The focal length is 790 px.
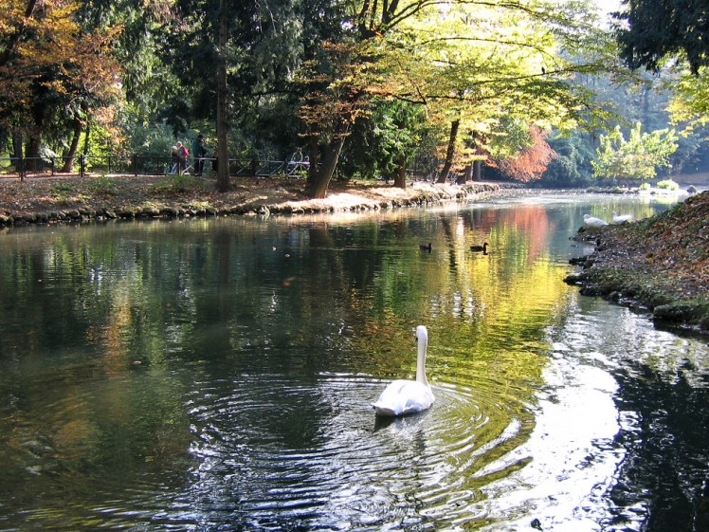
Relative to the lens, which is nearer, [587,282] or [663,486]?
[663,486]

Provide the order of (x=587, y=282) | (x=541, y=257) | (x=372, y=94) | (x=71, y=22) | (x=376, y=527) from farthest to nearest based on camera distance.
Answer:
1. (x=372, y=94)
2. (x=71, y=22)
3. (x=541, y=257)
4. (x=587, y=282)
5. (x=376, y=527)

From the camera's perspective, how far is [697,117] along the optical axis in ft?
114

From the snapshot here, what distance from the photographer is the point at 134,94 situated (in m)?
33.4

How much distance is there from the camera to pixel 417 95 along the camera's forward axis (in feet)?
91.7

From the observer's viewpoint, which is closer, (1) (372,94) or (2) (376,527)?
(2) (376,527)

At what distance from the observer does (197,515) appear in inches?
205

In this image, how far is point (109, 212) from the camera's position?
2749cm

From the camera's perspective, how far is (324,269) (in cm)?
1657

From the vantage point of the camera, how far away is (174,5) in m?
30.7

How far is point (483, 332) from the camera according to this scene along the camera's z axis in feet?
35.5

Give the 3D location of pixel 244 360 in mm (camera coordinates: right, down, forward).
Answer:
(-1263, 1089, 9037)

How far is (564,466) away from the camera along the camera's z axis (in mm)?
6082

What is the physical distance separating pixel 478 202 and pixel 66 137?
76.9 ft

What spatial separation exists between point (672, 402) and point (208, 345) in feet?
17.8

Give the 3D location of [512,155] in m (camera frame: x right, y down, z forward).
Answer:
(12.00, -8.41, 59.49)

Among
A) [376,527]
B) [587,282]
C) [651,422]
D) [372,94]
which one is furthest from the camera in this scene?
[372,94]

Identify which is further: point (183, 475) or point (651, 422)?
point (651, 422)

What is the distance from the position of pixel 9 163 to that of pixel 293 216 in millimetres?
13798

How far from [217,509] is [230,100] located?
29.0m

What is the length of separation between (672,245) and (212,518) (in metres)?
13.3

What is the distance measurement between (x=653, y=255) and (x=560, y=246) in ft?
22.8

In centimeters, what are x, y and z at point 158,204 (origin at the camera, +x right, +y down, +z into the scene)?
(-714, -224, 2908)
